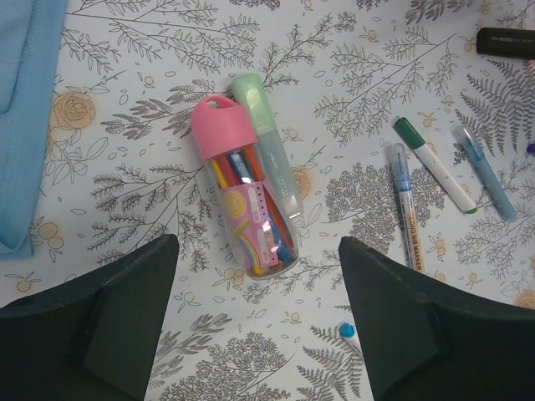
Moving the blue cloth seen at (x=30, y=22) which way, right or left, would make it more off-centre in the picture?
left
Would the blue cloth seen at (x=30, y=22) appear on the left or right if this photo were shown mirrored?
right
